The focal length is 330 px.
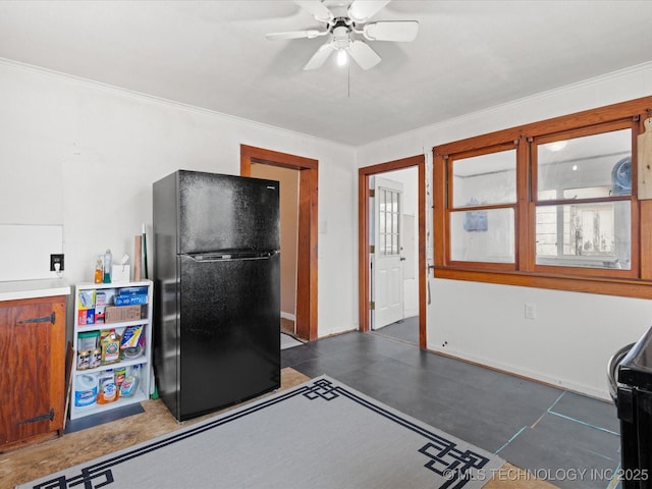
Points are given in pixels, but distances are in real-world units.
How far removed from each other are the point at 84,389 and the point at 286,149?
2874 millimetres

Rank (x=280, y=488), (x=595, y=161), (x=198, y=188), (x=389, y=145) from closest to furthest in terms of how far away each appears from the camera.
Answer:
(x=280, y=488)
(x=198, y=188)
(x=595, y=161)
(x=389, y=145)

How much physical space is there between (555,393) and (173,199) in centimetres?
326

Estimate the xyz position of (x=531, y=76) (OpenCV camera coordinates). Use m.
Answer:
(1.58, -1.29, 2.52)

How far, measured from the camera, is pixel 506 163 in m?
3.14

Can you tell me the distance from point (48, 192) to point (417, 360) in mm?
3495

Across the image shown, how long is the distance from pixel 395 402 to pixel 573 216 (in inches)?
83.8

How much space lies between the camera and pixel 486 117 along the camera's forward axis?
3195 millimetres

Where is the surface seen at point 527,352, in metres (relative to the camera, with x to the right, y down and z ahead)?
(1.79, 0.97, 2.91)

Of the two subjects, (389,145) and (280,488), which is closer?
(280,488)

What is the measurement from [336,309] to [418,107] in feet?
8.46

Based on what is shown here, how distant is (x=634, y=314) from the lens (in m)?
2.39

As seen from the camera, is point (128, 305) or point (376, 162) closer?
point (128, 305)

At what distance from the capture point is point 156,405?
2439 mm

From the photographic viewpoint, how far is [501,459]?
182 centimetres

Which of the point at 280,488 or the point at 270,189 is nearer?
the point at 280,488

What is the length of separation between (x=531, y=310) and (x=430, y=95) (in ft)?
6.84

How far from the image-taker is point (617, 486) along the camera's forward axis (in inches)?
63.7

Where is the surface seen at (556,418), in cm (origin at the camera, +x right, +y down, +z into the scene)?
(158, 119, 224)

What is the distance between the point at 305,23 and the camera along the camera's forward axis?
1.94 metres

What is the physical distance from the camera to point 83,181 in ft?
8.31

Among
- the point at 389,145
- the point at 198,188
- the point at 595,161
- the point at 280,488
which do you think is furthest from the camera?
the point at 389,145

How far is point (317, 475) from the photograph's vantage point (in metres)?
1.74
